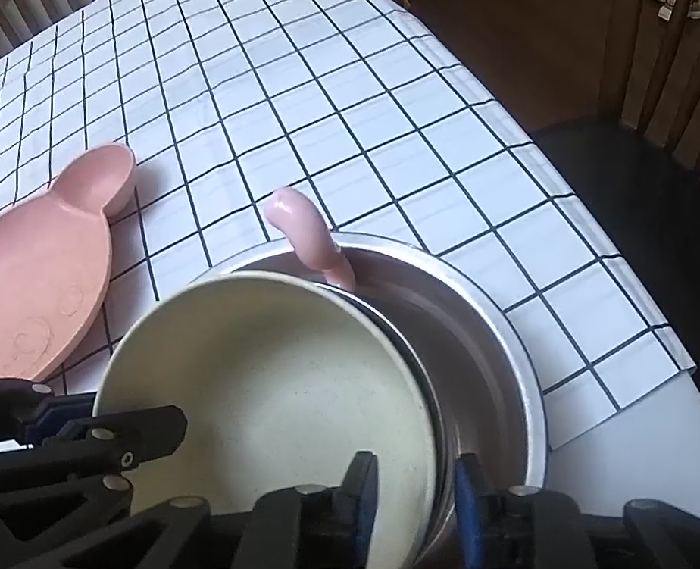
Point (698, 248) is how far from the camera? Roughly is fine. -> 60 cm
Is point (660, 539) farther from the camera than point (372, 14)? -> No
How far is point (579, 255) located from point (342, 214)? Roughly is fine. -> 14 cm
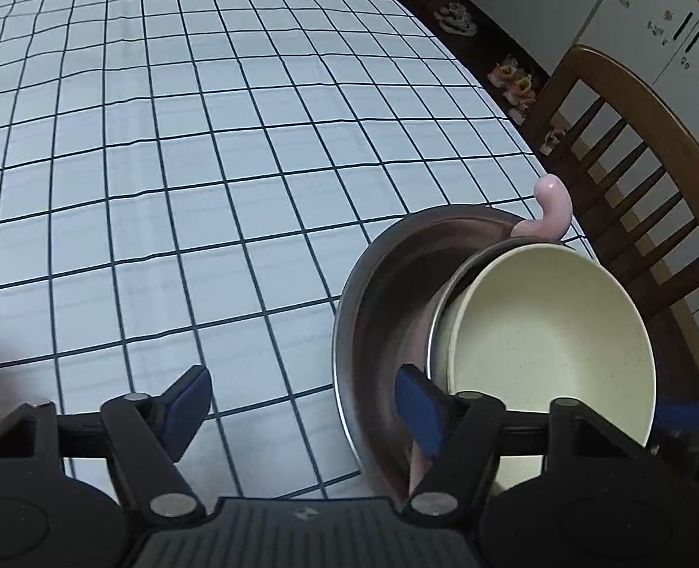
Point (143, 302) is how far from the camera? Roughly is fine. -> 21 cm
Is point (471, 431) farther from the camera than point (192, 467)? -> No
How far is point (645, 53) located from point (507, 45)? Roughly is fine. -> 90 cm
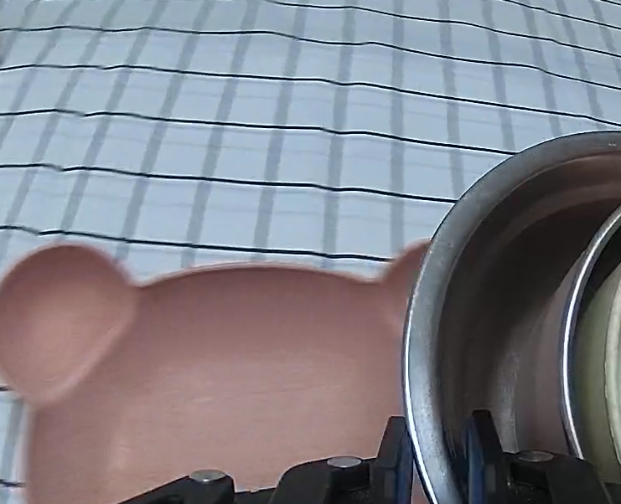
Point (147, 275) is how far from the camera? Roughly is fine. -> 33 cm
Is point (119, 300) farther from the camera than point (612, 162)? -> Yes
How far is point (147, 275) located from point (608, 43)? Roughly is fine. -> 42 cm
